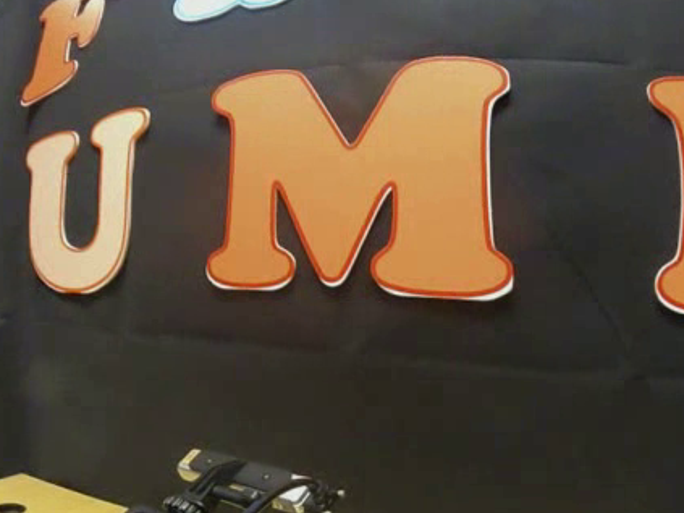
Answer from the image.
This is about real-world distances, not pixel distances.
**Question:** Judging from the image, how far is the spot at (330, 2) from the spot at (574, 241)?
**Answer:** About 50.9 centimeters.

**Question:** How far is the spot at (574, 241) from me, looking through this camera?
**Answer:** About 53.1 centimeters.

**Question:** What's the camera depth reading for the spot at (558, 7)?
**Answer:** About 57.2 centimeters.

